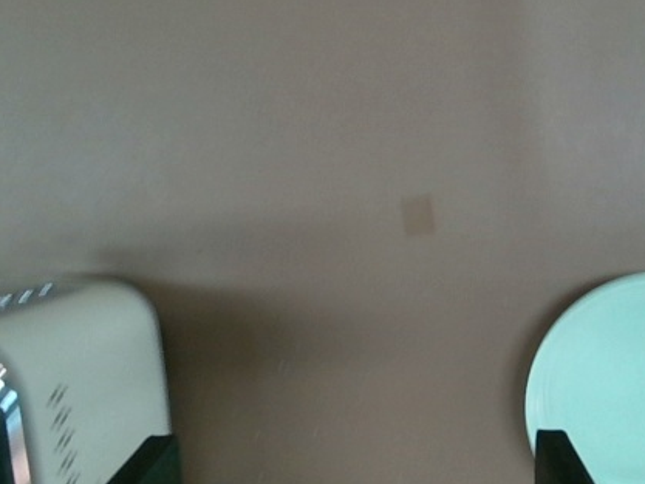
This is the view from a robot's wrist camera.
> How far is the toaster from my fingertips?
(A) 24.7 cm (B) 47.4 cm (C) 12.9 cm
A
